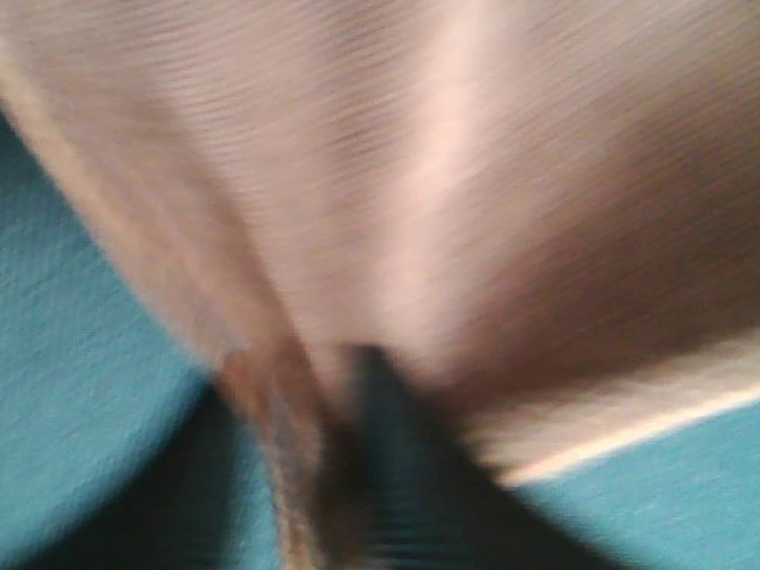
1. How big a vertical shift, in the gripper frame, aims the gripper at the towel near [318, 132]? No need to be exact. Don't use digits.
four centimetres up
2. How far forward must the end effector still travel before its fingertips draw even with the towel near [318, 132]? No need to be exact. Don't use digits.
one centimetre
